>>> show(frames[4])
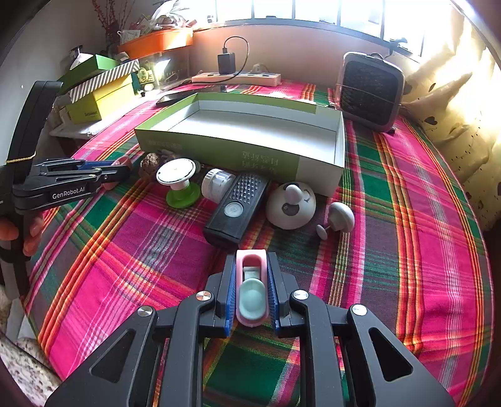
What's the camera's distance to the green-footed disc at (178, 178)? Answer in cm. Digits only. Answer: 13.9
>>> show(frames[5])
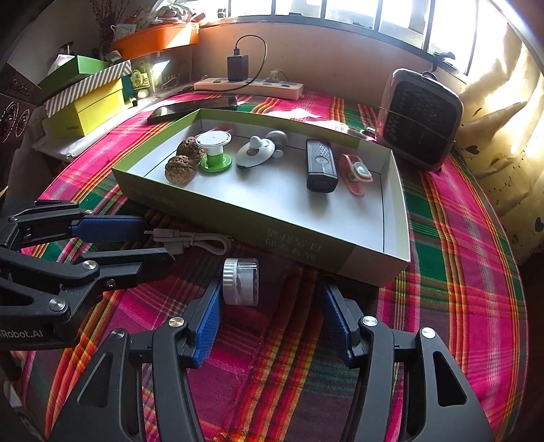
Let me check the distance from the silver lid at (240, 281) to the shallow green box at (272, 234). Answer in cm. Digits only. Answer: 3.5
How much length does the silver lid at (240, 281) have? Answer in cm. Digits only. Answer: 2.6
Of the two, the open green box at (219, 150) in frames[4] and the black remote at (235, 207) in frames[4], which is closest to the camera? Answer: black remote
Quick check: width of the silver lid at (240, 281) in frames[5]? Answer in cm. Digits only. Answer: 1.8
